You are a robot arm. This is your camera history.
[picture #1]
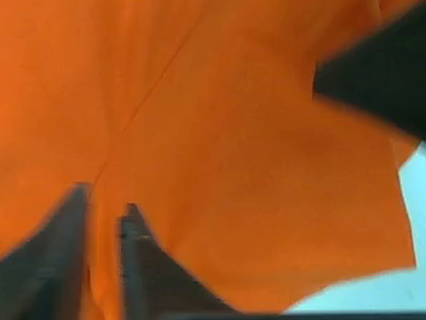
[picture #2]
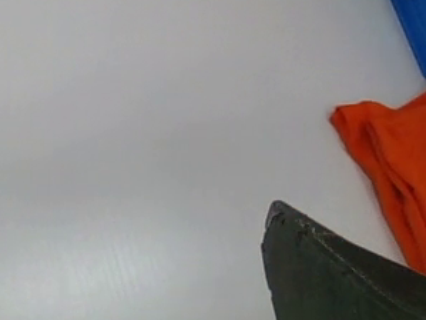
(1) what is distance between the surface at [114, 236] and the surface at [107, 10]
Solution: Best guess: 18.6 centimetres.
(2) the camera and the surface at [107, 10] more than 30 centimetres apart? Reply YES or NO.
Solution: YES
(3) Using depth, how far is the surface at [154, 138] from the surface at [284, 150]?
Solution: Roughly 11.8 centimetres.
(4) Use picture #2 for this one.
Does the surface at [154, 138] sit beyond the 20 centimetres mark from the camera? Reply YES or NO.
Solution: YES
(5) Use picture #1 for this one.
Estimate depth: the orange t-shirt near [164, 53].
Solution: Depth: 23.6 centimetres.
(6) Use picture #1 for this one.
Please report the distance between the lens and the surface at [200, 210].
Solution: It's about 24.8 centimetres away.
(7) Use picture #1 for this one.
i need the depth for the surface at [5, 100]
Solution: 21.1 centimetres.
